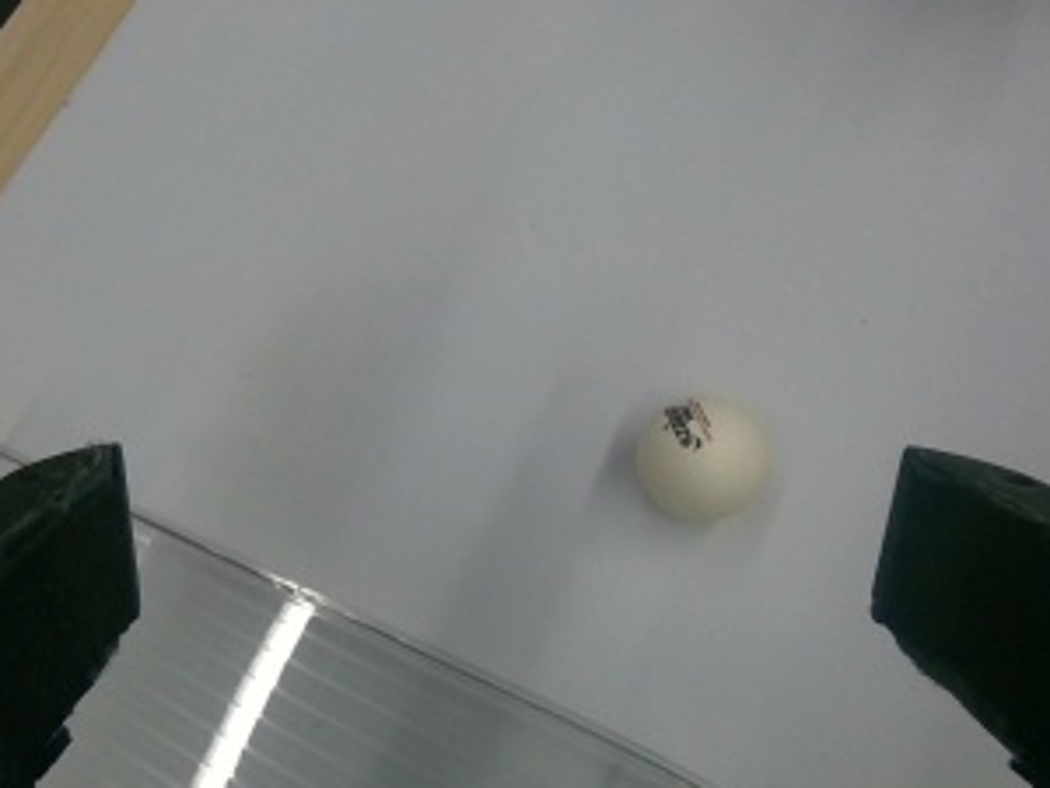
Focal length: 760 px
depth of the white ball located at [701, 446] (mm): 229
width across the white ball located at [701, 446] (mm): 39
